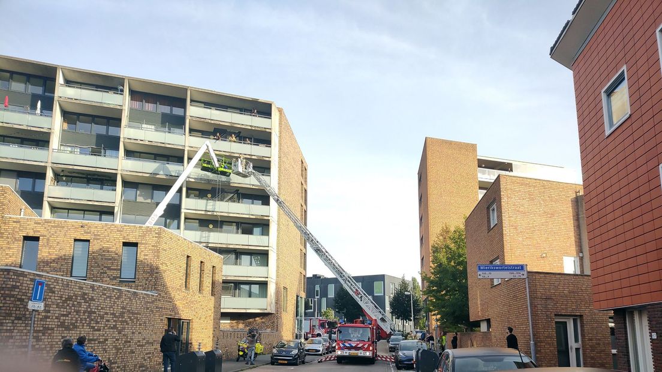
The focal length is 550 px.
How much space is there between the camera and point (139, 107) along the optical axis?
4447 centimetres

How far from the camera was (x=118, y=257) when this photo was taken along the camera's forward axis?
22.6m

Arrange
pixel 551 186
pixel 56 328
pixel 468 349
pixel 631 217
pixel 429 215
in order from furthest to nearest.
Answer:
pixel 429 215, pixel 551 186, pixel 56 328, pixel 631 217, pixel 468 349

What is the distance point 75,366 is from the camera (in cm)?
1194

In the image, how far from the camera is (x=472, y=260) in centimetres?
2820

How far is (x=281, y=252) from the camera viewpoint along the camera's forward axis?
48.2m

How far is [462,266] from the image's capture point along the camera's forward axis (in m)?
35.5

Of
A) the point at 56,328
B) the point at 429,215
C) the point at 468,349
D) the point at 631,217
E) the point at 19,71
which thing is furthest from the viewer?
the point at 429,215

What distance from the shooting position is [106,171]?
135 ft

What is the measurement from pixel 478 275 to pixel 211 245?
100 ft

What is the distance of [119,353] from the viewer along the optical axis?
18359mm

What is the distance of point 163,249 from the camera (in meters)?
22.8

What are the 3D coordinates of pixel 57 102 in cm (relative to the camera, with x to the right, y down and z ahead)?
(-2029, -617, 4100)

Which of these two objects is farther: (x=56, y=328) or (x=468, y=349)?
(x=56, y=328)

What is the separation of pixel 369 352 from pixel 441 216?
101 ft

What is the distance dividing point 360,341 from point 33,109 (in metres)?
30.2

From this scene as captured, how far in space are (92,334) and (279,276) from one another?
3055 centimetres

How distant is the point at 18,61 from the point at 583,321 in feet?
134

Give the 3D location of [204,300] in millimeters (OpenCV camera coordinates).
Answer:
(-6330, 5701, 27547)

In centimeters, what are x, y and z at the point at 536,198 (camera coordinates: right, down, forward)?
(810, 51, 2178)

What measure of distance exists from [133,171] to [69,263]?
2051 cm

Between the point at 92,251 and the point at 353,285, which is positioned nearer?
the point at 92,251

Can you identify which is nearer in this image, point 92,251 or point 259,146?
point 92,251
